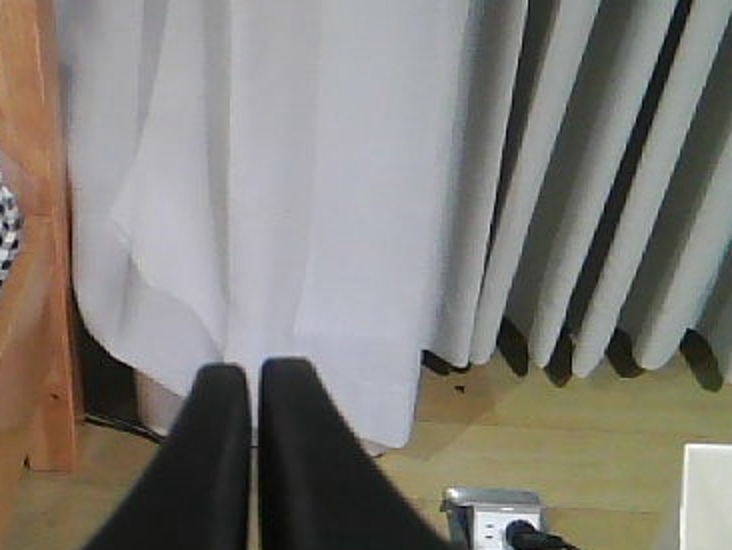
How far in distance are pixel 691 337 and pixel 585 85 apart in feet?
1.76

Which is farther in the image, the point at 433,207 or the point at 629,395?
the point at 629,395

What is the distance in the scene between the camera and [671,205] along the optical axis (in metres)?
1.36

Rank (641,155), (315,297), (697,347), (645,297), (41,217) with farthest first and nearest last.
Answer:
(697,347)
(645,297)
(641,155)
(315,297)
(41,217)

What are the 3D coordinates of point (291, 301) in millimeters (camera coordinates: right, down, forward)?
(-86, 30, 1141)

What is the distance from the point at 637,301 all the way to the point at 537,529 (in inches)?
15.08

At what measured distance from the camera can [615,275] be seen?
1.35m

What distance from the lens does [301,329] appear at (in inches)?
46.07

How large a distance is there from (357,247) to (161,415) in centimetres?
36.5

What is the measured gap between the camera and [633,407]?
58.67 inches

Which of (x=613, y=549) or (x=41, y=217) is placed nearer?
(x=41, y=217)

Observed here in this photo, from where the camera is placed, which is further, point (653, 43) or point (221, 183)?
point (653, 43)

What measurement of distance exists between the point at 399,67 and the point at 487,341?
53.9cm

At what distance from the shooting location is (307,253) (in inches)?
44.06

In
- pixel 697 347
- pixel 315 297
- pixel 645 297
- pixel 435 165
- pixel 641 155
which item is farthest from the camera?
pixel 697 347

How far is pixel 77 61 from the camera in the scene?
3.253ft

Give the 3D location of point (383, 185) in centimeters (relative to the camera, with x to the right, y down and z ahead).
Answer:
(1.9, -9.8, 108.6)

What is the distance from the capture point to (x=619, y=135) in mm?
1228

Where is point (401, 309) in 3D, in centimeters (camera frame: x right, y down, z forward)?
(4.0, 3.9, 117.4)

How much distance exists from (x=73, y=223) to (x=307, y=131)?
0.28 meters

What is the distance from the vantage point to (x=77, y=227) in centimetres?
106.5

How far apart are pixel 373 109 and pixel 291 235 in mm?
169

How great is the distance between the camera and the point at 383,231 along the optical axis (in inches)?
43.95
